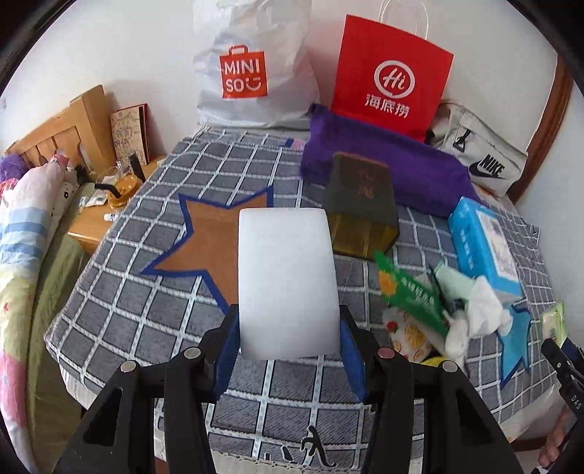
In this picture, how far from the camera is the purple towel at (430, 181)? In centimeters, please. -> Approx. 35.6 centimeters.
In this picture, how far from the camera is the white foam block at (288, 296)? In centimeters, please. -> Approx. 10.4 centimeters.
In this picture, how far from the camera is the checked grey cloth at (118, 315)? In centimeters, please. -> Approx. 17.3 centimeters.
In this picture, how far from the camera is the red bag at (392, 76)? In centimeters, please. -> Approx. 29.7 centimeters.
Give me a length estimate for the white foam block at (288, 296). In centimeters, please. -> Approx. 7.9 centimeters.
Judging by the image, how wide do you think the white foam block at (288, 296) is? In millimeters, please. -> Approx. 47 millimeters.
